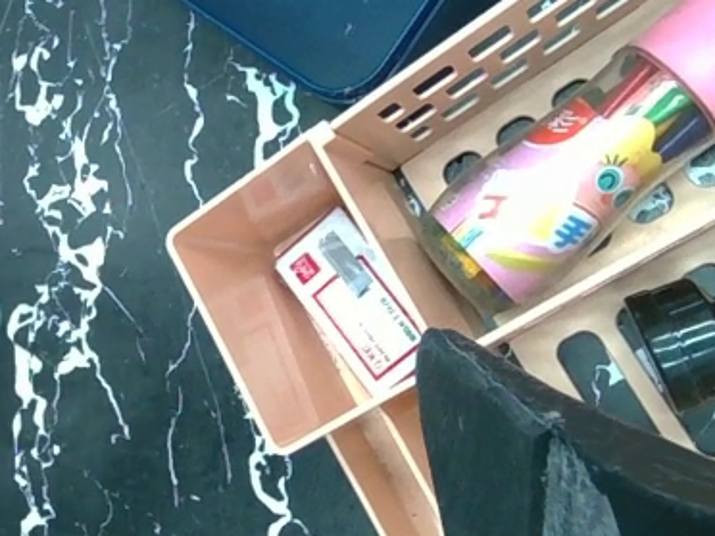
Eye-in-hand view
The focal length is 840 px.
Question: Distance of the point at column 679, row 341 from the lens? Tell me briefly.
Answer: The distance from the camera to the point at column 679, row 341 is 10.8 inches.

Question: Distance of the point at column 162, row 212 from the lens? Tell me briefly.
Answer: The distance from the camera to the point at column 162, row 212 is 15.0 inches.

Question: Distance of the point at column 312, row 241 from the lens? Tell me briefly.
Answer: The distance from the camera to the point at column 312, row 241 is 13.3 inches.

Question: Distance of the point at column 120, row 29 from the lens? Tell me briefly.
Answer: The distance from the camera to the point at column 120, row 29 is 15.4 inches.

Question: Distance of the point at column 606, row 404 from the lens? Tell me briefly.
Answer: The distance from the camera to the point at column 606, row 404 is 12.7 inches.

Question: Distance of the point at column 512, row 33 from the lens? Tell me briefly.
Answer: The distance from the camera to the point at column 512, row 33 is 10.7 inches.

